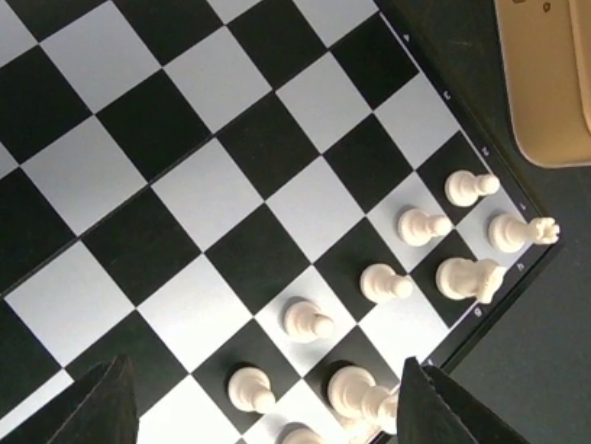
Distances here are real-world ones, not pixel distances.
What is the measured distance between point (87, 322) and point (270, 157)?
9.2cm

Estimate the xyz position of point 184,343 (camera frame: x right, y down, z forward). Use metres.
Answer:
(-0.041, 0.044, 0.209)

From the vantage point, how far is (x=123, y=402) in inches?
3.47

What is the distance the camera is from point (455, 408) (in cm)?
7.5

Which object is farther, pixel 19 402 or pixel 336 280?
pixel 336 280

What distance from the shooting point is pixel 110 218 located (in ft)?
0.66

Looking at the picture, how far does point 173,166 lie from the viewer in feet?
0.69

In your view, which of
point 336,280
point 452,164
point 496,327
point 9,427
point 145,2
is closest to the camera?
point 9,427

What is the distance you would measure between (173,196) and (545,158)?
0.19m

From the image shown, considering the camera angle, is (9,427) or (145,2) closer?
(9,427)

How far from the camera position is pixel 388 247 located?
0.795ft

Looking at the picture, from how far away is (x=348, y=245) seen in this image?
0.772ft

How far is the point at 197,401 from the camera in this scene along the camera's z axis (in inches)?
8.28

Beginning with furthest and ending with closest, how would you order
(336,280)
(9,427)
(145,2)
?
(336,280)
(145,2)
(9,427)

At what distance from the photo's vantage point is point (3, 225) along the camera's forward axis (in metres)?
0.19

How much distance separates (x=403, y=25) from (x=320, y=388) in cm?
16.0

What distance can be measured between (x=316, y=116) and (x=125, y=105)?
77 mm

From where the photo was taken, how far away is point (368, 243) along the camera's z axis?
239 millimetres

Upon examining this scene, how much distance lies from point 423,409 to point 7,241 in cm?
15.9

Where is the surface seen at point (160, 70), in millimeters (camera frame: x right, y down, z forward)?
(-51, -57, 211)

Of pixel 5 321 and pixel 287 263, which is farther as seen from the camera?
pixel 287 263

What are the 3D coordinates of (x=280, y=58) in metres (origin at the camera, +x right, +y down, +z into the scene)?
(-0.006, -0.066, 0.229)

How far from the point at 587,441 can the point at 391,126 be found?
192 mm
